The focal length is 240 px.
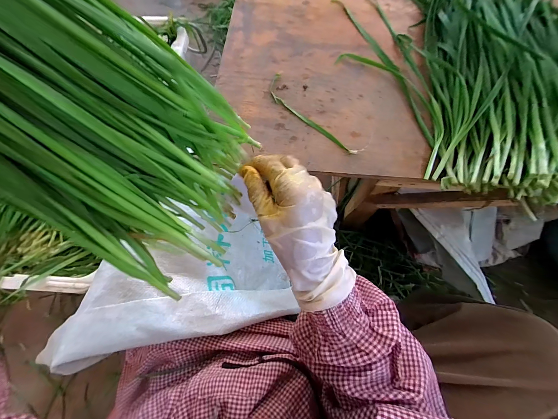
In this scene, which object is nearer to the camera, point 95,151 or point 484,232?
point 95,151

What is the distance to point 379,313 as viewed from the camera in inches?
9.50

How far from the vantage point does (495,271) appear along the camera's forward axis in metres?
0.735

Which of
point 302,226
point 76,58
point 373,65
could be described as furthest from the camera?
point 373,65

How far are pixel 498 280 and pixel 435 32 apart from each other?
0.735 meters

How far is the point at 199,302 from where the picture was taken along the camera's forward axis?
1.128 ft

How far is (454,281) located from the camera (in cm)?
51.8

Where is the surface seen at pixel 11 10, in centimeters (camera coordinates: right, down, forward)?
(-11.8, -8.8, 10.6)

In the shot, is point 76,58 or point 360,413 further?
point 360,413

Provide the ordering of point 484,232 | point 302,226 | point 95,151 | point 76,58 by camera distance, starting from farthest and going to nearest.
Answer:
point 484,232 > point 302,226 > point 95,151 > point 76,58

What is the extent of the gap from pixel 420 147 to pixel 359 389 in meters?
0.327

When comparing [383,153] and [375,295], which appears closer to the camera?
[375,295]

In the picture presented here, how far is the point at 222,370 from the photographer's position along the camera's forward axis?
309 mm

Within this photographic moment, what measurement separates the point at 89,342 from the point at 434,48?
0.668 meters

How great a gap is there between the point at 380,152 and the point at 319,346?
0.926 ft

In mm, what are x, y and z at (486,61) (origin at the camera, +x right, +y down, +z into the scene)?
(297, -212, 345)

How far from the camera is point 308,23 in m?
0.453

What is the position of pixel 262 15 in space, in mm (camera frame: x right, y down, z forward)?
(-32, -377, 468)

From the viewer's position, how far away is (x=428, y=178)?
34.4cm

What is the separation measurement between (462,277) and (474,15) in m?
0.451

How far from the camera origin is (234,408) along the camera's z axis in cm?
26.6

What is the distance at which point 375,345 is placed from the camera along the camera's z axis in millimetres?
215

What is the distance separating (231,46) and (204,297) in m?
0.445
